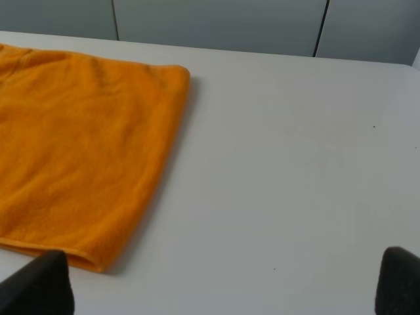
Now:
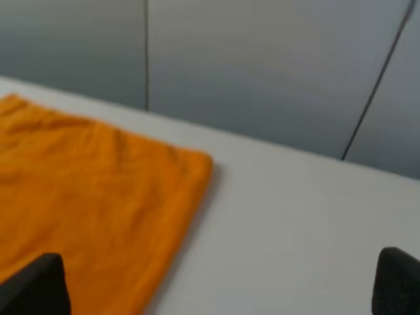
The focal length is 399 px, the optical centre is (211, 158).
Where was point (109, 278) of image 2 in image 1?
[111, 181]
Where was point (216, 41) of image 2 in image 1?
out of view
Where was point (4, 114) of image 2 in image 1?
out of view
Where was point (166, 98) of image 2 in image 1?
[136, 31]
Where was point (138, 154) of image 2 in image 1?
[117, 77]
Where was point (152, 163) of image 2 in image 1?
[132, 83]
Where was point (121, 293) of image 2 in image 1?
[124, 191]
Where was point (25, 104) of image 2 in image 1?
[1, 47]
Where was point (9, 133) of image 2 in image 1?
out of view
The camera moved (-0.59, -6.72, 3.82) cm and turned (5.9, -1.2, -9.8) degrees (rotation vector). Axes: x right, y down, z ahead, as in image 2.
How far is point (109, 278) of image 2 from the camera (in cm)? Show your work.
Same point in image 1: (111, 181)
Lens distortion: small
Without the rotation = (111, 181) rotated by (-5.9, 1.2, 9.8) degrees = (113, 205)
Shift in y = 205 − 278 = -73 px
Pixels from centre = 205 − 158 = 47 px
Depth = (focal length × move down − pixels from centre × move ahead) ÷ shift = (399 × (-6.72) − 47 × 3.82) ÷ (-73) = (-2681.28 − 179.54) ÷ (-73) = -2860.82 ÷ (-73) = 39.2 cm
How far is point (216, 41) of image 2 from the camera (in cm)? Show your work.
Same point in image 1: out of view, so can't triangulate
Depth by eye ≈ 63.7 cm
